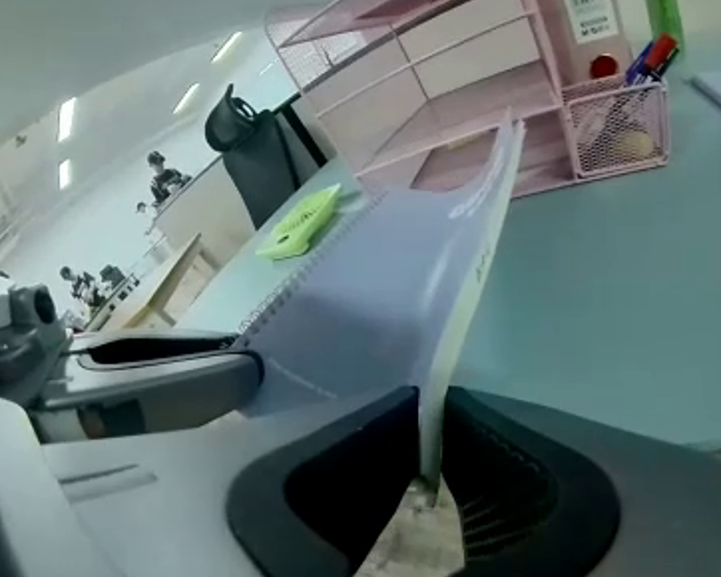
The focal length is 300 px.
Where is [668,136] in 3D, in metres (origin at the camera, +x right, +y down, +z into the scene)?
(0.253, -0.123, 0.145)

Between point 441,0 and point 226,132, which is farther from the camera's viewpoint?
point 226,132

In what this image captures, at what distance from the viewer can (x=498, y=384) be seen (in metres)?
0.168

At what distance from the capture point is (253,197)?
3.737ft

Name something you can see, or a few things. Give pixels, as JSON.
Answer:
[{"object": "organizer", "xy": [473, 66]}]

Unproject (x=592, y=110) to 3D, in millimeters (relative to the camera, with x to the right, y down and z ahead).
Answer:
(186, -145, 170)

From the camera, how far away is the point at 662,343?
112mm

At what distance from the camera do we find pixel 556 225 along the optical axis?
21.1 cm

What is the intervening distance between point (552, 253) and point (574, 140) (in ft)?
0.352

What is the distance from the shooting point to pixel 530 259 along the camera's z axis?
20.9cm

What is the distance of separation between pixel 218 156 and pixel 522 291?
4.963ft

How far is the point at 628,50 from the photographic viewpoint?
5.86 inches

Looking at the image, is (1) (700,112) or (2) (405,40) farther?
(2) (405,40)

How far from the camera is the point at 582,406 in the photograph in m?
0.127

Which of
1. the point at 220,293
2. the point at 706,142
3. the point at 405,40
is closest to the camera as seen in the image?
the point at 706,142

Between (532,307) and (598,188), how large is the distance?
5.55 inches

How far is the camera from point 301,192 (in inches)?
32.94

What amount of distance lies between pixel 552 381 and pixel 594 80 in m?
0.277
